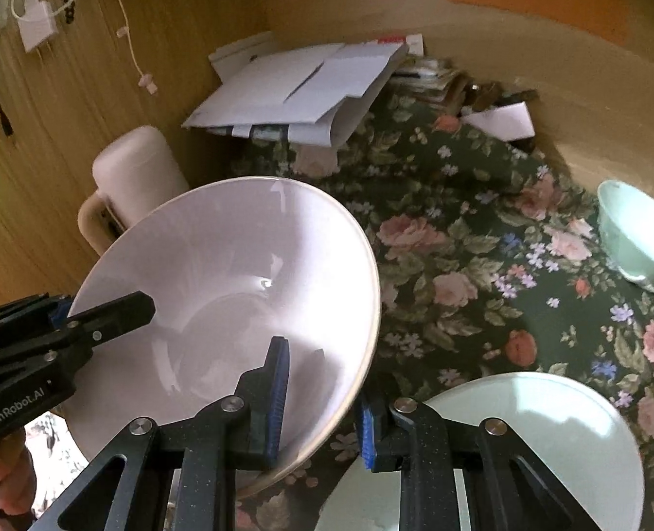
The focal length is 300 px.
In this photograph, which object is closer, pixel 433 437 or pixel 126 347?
pixel 433 437

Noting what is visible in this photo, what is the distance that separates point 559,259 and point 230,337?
269 millimetres

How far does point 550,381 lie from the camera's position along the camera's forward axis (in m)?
0.12

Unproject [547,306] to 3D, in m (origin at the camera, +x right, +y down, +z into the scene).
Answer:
(0.171, 0.030, 0.185)

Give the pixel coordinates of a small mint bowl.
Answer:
[639,240]

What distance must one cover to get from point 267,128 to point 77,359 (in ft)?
0.69

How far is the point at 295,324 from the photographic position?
144 millimetres

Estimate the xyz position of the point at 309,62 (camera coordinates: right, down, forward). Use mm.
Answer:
(-14, -196, 242)

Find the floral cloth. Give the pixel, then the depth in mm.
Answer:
[468,254], 233 mm

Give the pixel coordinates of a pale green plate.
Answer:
[577, 447]

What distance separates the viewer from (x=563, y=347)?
6.33 inches

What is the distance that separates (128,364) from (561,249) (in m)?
0.34

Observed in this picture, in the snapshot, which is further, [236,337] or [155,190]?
[155,190]

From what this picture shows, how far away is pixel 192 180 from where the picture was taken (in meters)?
0.32

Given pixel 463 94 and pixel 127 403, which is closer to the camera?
pixel 127 403

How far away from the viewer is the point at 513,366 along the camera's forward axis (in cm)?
16.5

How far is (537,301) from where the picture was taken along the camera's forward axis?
191mm

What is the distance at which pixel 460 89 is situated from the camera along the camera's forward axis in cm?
25.0

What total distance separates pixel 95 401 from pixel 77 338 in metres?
0.03

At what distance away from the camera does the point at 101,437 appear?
87 mm
